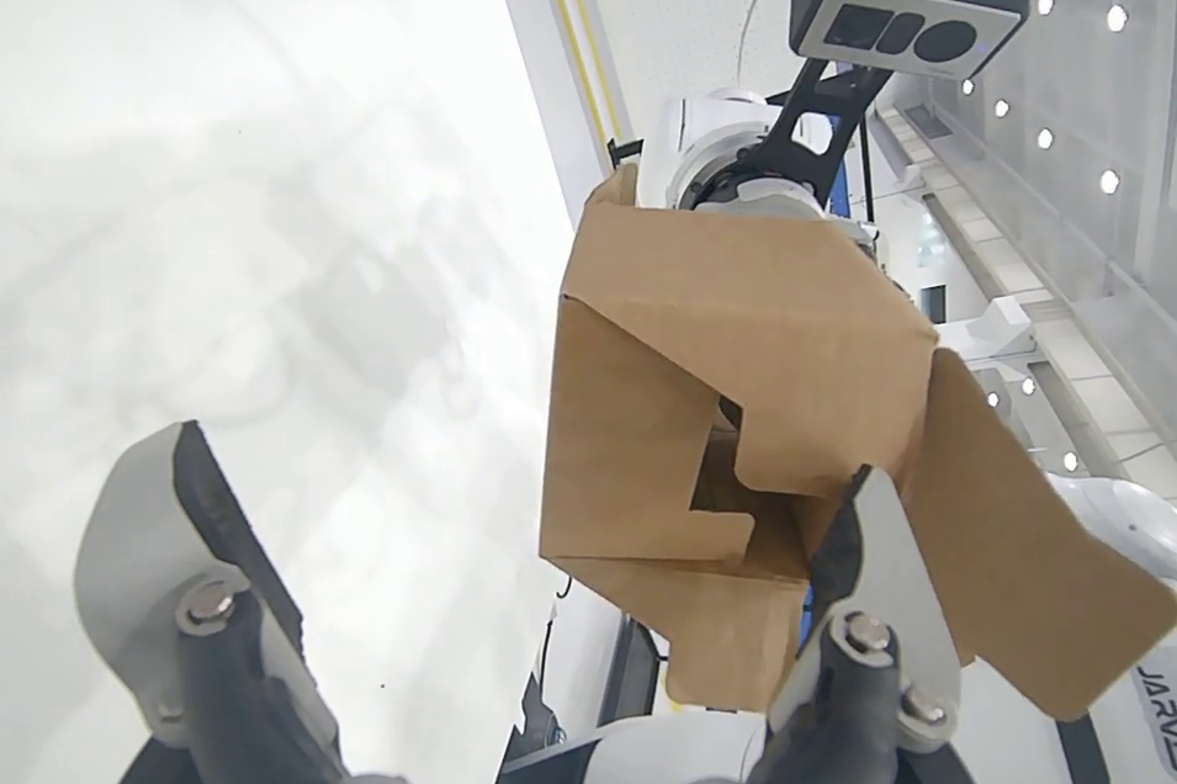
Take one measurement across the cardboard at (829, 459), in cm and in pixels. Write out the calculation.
Physical size ≈ 10.2 cm
Edges: (647, 625), (948, 352)
Apparent size = √((948 - 647)² + (625 - 352)²) = 406 px
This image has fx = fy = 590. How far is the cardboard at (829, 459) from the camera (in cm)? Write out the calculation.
Depth = focal length · physical size / apparent size = 590 · 10.2 / 406 = 14.8 cm
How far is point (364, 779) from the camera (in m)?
0.062
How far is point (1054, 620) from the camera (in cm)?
10.8
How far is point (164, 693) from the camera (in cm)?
7.2
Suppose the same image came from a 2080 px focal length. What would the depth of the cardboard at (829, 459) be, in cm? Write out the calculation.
Depth = focal length · physical size / apparent size = 2080 · 10.2 / 406 = 52.3 cm
